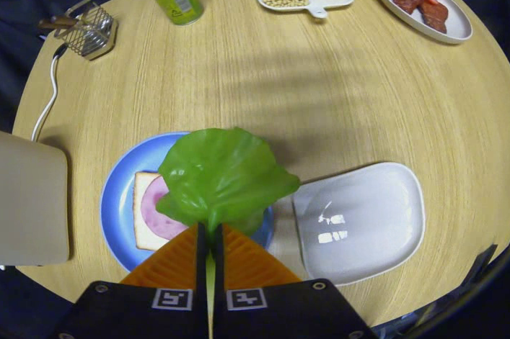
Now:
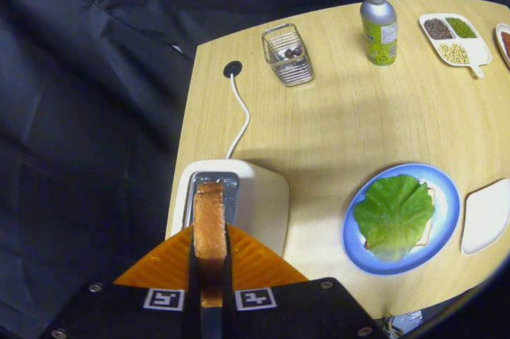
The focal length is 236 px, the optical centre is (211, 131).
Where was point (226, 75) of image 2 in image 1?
[54, 56]
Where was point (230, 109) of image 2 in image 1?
[46, 89]
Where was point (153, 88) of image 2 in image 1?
[18, 78]
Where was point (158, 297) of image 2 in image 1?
on the gripper
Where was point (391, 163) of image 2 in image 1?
[163, 131]
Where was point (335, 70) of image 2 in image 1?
[135, 37]
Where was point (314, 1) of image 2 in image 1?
out of view
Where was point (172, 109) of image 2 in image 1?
hidden
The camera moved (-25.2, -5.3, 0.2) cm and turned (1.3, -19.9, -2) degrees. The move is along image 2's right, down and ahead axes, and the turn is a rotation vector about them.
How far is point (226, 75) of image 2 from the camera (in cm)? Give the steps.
Match in image 1: (54, 56)
Lens distortion: too large to triangulate
Depth ≈ 61.1 cm
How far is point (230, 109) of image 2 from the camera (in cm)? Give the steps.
Match in image 1: (46, 89)
Lens distortion: too large to triangulate
Depth ≈ 56.3 cm
